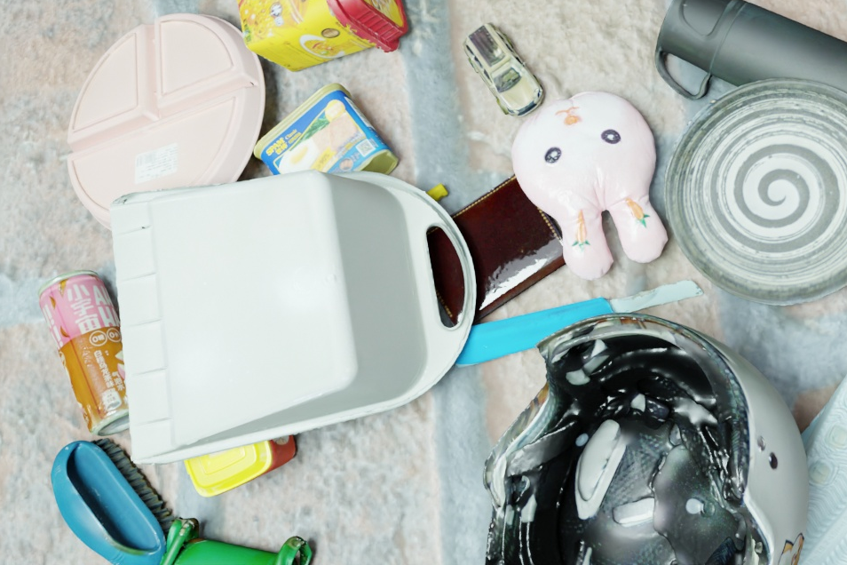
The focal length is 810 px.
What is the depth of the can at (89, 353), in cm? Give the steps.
Edges: (64, 274), (125, 429)
Actual size ≈ 15.4 cm
Apparent size = √((125 − 64)² + (429 − 274)²) = 167 px
Distance = focal length × actual size / apparent size = 810 × 15.4 / 167 = 74.7 cm
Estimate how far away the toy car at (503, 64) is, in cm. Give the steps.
Edges: (475, 30), (531, 111)
Actual size ≈ 8.8 cm
Apparent size = √((531 − 475)² + (111 − 30)²) = 98 px
Distance = focal length × actual size / apparent size = 810 × 8.8 / 98 = 72.7 cm
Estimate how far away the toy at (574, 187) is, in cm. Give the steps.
Edges: (550, 103), (606, 273)
Actual size ≈ 15.0 cm
Apparent size = √((606 − 550)² + (273 − 103)²) = 179 px
Distance = focal length × actual size / apparent size = 810 × 15.0 / 179 = 67.9 cm
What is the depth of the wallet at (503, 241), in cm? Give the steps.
Edges: (439, 298), (554, 221)
Actual size ≈ 12.1 cm
Apparent size = √((554 − 439)² + (298 − 221)²) = 138 px
Distance = focal length × actual size / apparent size = 810 × 12.1 / 138 = 71.0 cm
